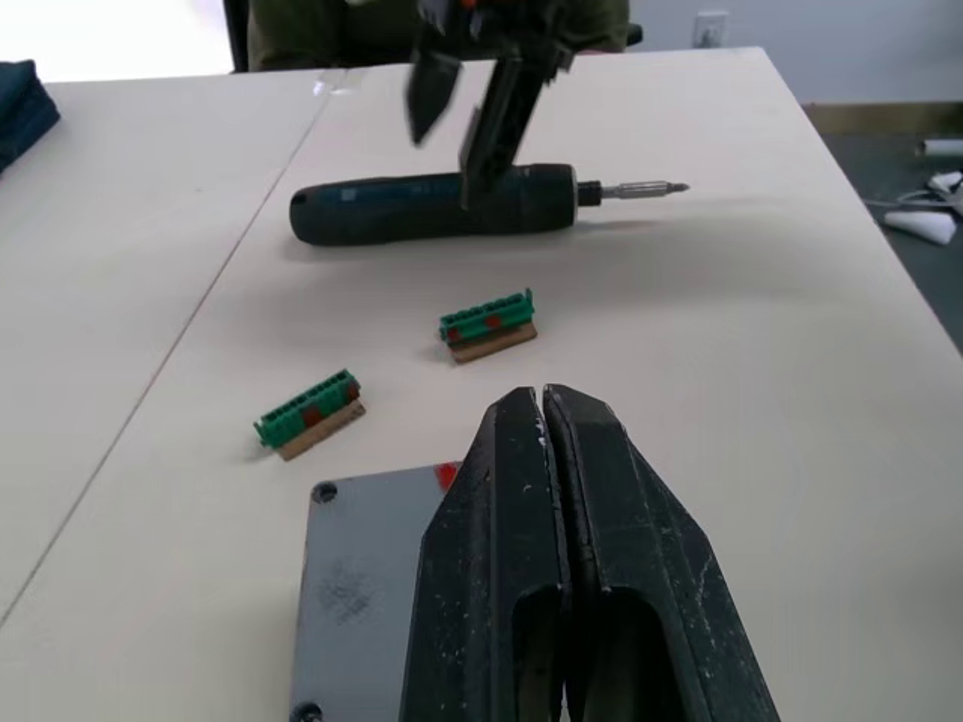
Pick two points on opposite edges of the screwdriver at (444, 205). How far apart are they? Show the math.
Actual size ≈ 24.7 cm
Opposite edges: (290, 219), (686, 185)
Size in the image = √((686 − 290)² + (219 − 185)²) = 397 px
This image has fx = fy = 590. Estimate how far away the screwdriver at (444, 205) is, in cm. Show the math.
Depth = focal length × actual size / size in the image = 590 × 24.7 / 397 = 36.7 cm
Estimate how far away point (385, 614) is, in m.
0.153
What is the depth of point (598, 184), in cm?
35.9
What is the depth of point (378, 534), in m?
0.169
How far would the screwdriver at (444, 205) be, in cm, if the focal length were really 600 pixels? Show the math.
Depth = focal length × actual size / size in the image = 600 × 24.7 / 397 = 37.3 cm
